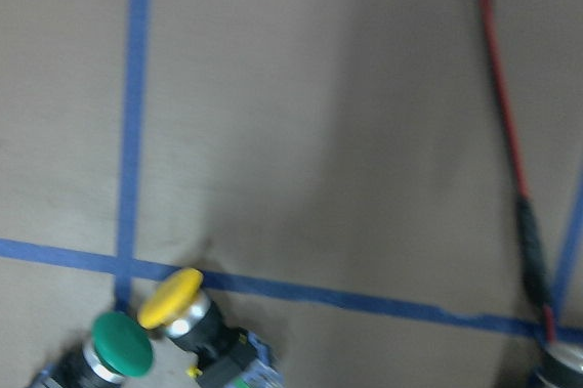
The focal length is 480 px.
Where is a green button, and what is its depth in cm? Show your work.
Position in the image: (122, 343)
Endpoints: (95, 323), (151, 366)
Size in pixels = sqrt((151 - 95)^2 + (366 - 323)^2) = 71 px
Actual size ≈ 3.6 cm
Depth = focal length * actual size / size in pixels = 480 * 3.6 / 71 = 24.3 cm
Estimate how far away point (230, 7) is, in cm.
23.0
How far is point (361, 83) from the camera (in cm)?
23.9
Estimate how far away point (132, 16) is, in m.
0.230
